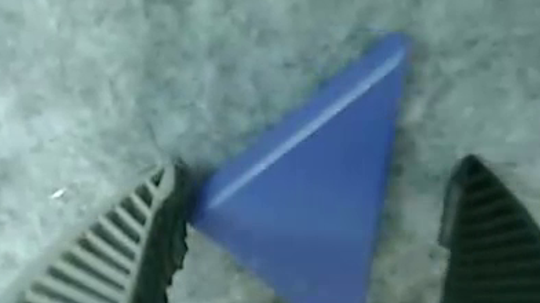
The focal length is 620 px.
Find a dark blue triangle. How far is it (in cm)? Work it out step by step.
Pixel: (294, 207)
Endpoints: (227, 164), (384, 192)
Size in pixels = √((384 − 227)² + (192 − 164)²) = 159 px
Physical size ≈ 2.8 cm
Depth = focal length × physical size / size in pixels = 620 × 2.8 / 159 = 10.9 cm
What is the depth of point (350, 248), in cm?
11.2
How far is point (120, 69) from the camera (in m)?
0.103
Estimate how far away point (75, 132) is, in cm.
10.8
